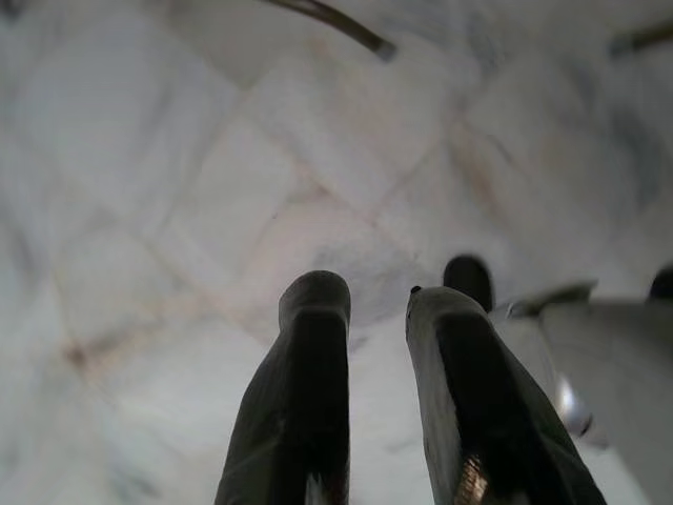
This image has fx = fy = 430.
Tell me which of pixel (337, 27) and pixel (52, 65) sits nearer to the lens.
[A] pixel (52, 65) [B] pixel (337, 27)
B
Give the range difference of pixel (5, 107) relative to pixel (293, 180).
[A] 35.4 cm [B] 18.1 cm
B
How far does the camera sit from pixel (43, 61)?
[A] 47.9 cm [B] 84.1 cm [C] 27.3 cm [D] 15.5 cm
B
Find the depth of pixel (470, 256).
[A] 62.6 cm [B] 121.1 cm [C] 32.4 cm
A
How far is pixel (380, 67) from me, looking through this camera?
[A] 63.7 cm [B] 30.4 cm
A
Find the real distance, not the image one, between pixel (293, 180) and pixel (43, 61).
[A] 222.2 cm [B] 61.1 cm [C] 116.5 cm
B
